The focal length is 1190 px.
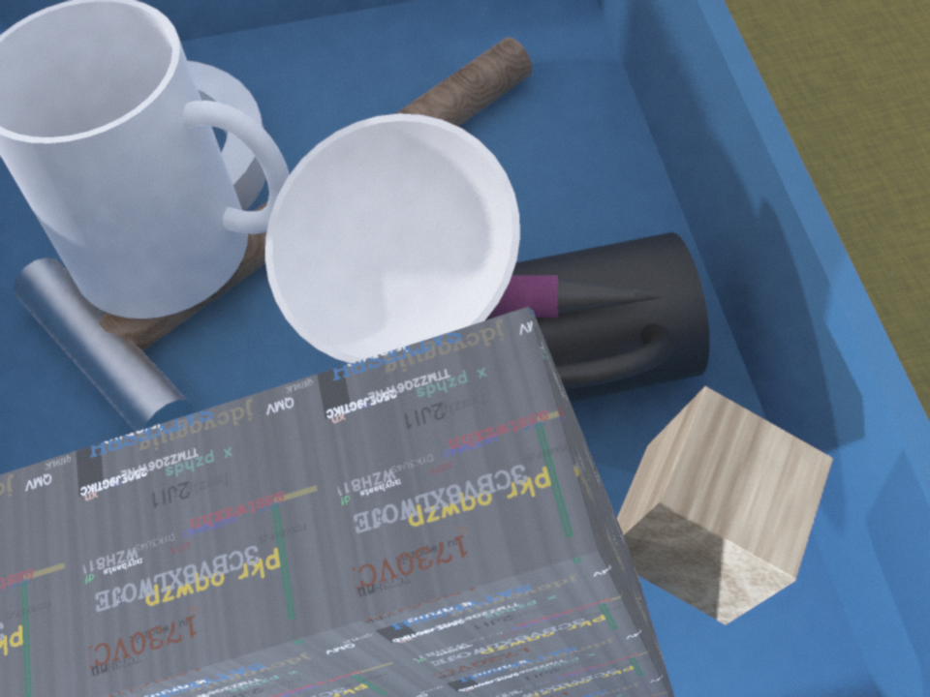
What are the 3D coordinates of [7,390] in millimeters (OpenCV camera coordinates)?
(-218, 20, 568)

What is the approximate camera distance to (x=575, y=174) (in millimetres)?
629

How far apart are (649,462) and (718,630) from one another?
107mm

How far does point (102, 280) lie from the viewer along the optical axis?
53.2 cm

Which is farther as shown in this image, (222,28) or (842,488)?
(222,28)

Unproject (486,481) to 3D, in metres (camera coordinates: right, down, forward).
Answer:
(0.004, 0.027, 0.244)

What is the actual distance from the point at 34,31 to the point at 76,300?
12.6cm

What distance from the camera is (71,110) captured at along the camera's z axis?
54.4 centimetres

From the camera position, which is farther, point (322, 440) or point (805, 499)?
point (805, 499)

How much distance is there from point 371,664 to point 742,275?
1.077 feet

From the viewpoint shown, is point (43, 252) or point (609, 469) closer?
point (609, 469)

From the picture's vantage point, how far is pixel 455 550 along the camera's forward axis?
240 mm

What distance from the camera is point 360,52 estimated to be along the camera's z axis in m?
0.68

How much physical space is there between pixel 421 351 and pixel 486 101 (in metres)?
0.40

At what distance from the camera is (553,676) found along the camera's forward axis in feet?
1.03

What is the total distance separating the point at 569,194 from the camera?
2.040 ft

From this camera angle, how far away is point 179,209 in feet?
1.67

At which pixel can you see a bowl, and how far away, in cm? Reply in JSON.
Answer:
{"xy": [391, 236], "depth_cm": 49.2}
